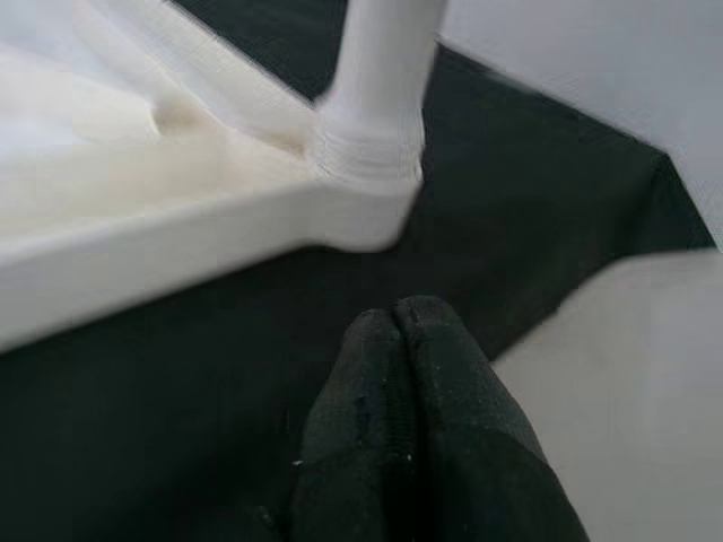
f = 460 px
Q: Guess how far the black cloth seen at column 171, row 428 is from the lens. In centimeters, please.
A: 14
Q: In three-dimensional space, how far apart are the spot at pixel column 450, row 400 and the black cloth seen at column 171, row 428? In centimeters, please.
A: 11
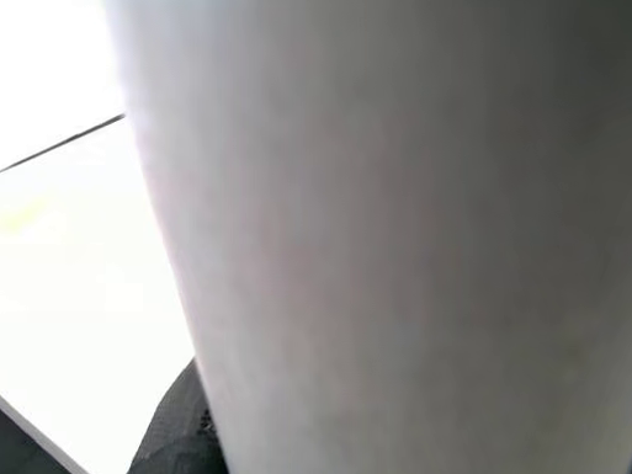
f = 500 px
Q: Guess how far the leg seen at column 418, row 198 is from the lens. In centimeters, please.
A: 4
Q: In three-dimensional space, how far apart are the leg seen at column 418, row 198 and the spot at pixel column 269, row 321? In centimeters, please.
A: 2
